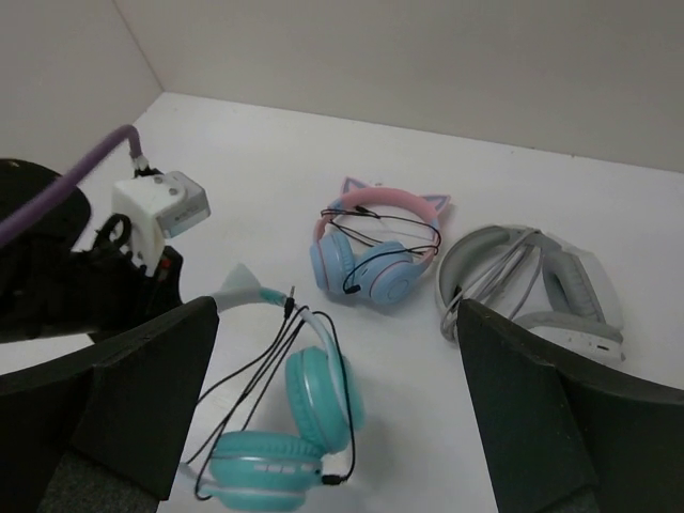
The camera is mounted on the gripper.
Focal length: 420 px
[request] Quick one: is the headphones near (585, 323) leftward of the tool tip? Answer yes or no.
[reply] no
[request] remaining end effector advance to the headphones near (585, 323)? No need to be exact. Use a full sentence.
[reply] The approach-axis offset between the TCP and the headphones near (585, 323) is 14 centimetres.
